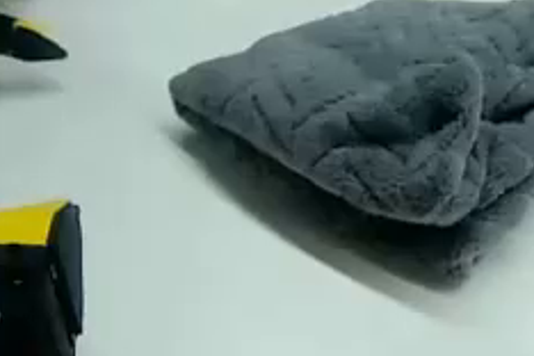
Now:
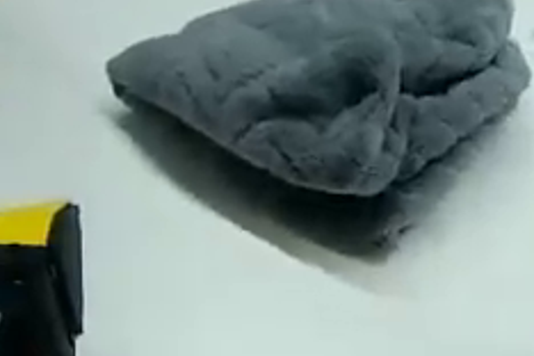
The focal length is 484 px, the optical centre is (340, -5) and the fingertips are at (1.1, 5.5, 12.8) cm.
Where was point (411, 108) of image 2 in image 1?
[491, 135]
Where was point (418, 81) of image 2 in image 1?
[495, 107]
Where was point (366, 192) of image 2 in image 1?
[446, 222]
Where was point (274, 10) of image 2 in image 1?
[347, 32]
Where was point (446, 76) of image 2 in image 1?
[522, 103]
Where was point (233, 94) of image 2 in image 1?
[311, 120]
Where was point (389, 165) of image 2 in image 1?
[470, 194]
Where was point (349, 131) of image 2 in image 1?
[433, 160]
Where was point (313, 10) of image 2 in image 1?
[389, 33]
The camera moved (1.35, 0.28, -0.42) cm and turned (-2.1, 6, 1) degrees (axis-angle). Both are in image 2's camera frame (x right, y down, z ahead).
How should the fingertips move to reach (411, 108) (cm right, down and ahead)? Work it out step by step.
In image 1: (491, 135)
Lens distortion: too large to triangulate
Estimated depth ≈ 19.6 cm
Right of the camera ≈ 3.0 cm
Down from the camera ≈ 4.7 cm
Offset = (right, down, depth) - fingertips = (3.0, 4.7, 19.6) - (1.1, 5.5, 12.8) = (1.9, -0.8, 6.8) cm
Is that point where the fingertips would close? no
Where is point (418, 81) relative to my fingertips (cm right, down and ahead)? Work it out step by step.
In image 1: (495, 107)
Lens distortion: too large to triangulate
Estimated depth ≈ 21.5 cm
Right of the camera = (x - centre x) * depth / focal length = (418 - 340) * 21.5 / 484 = 3.5 cm
Down from the camera = (y - centre y) * depth / focal length = (81 - (-5)) * 21.5 / 484 = 3.8 cm
Offset = (right, down, depth) - fingertips = (3.5, 3.8, 21.5) - (1.1, 5.5, 12.8) = (2.4, -1.7, 8.7) cm
Is that point where the fingertips would close? no
